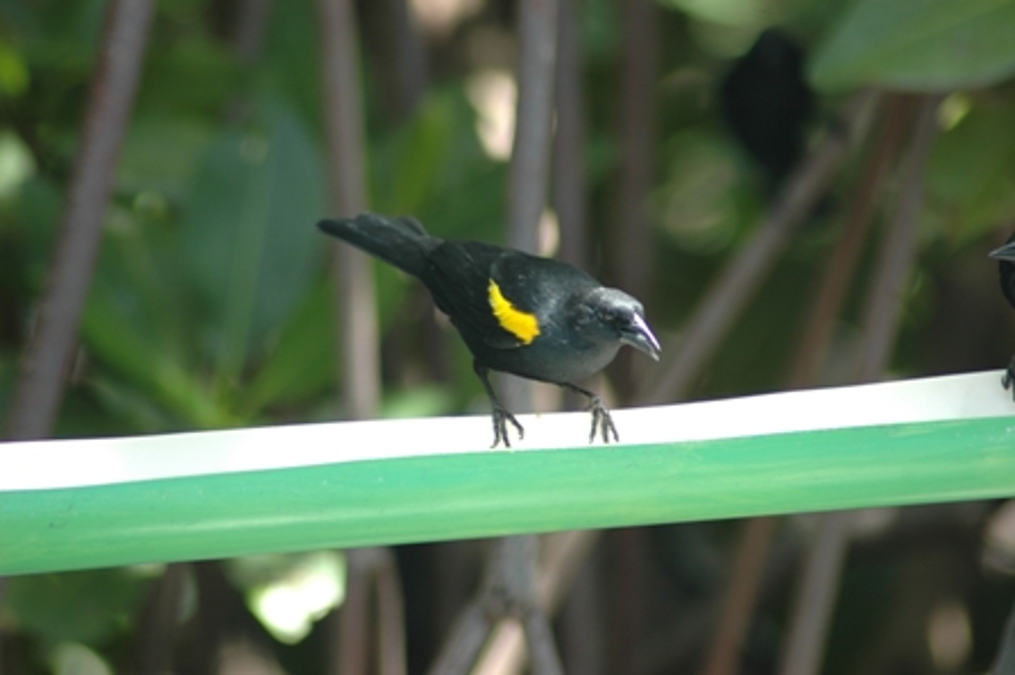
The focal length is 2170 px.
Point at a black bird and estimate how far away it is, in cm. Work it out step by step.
Position in the image: (513, 309)
Edge pixels: (318, 223), (658, 359)
Size in the image = sqrt((658 - 318)^2 + (359 - 223)^2) = 366 px
True size ≈ 19.0 cm
Depth = focal length * true size / size in the image = 2170 * 19.0 / 366 = 112.7 cm
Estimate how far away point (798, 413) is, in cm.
98.8
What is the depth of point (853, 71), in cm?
132.3
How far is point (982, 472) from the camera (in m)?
0.96
